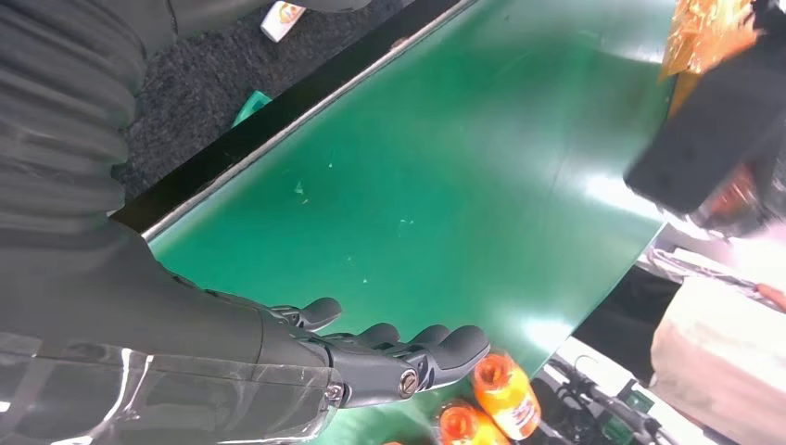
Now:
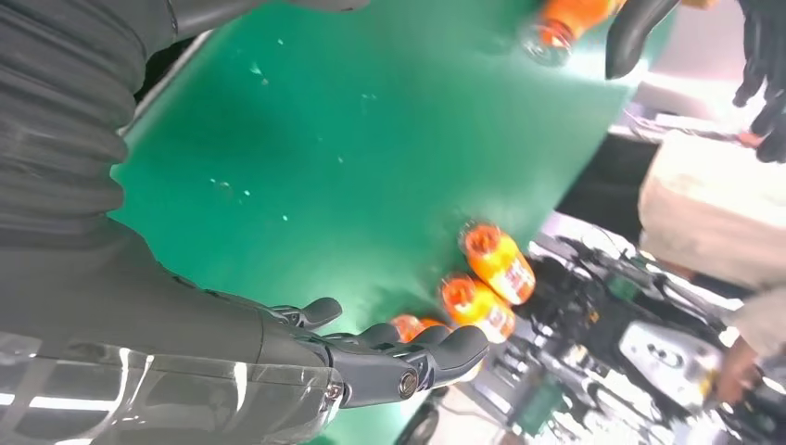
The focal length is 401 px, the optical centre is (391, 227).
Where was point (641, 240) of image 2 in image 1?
[651, 384]
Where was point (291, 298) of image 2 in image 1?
hidden
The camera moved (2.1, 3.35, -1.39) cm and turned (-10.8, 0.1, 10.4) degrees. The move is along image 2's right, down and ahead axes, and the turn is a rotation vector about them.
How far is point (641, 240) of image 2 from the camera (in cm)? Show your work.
In image 1: (651, 384)
Lens distortion: small
Without the rotation = (651, 384) rotated by (10.8, -0.1, -10.4) degrees = (655, 256)
Disparity in y = 256 - 240 = 16 px
Pixels from centre = 256 - 227 = 29 px
Depth = (focal length × move down - pixels from centre × move ahead) / disparity = (401 × 3.35 - 29 × (-1.39)) / 16 = (1343.35 - (-40.31)) / 16 = 1383.66 / 16 = 86.5 cm
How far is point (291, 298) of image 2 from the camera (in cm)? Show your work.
In image 1: hidden, so can't triangulate
Estimated depth ≈ 30.4 cm
